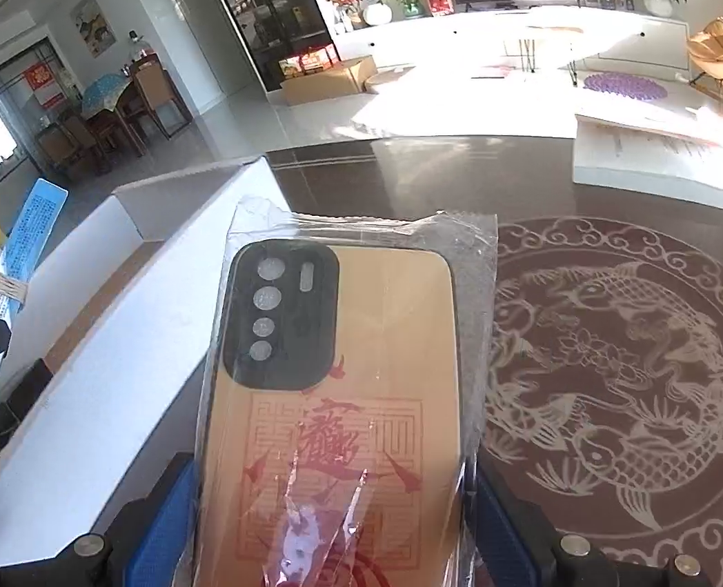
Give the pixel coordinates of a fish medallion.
(x=645, y=399)
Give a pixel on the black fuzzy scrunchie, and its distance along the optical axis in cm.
I'd need a view that shows the black fuzzy scrunchie, and this one doesn't.
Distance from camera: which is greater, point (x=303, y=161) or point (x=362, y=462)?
Point (x=303, y=161)
